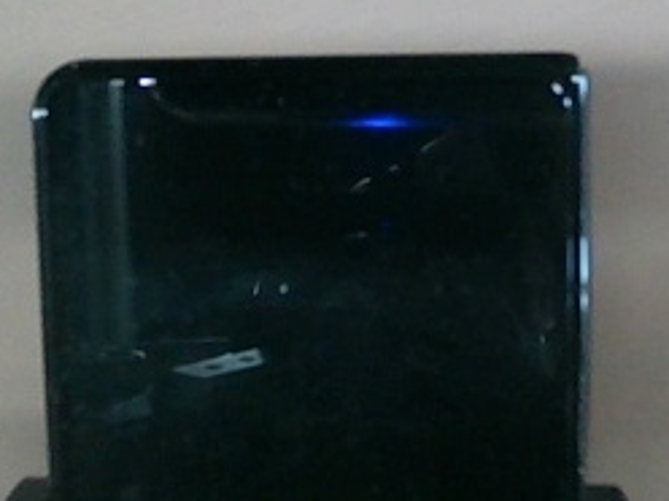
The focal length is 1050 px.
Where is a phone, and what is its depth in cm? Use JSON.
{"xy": [316, 262], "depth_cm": 12.9}
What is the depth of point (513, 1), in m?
0.185
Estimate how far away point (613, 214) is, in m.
0.189
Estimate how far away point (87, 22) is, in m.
0.190
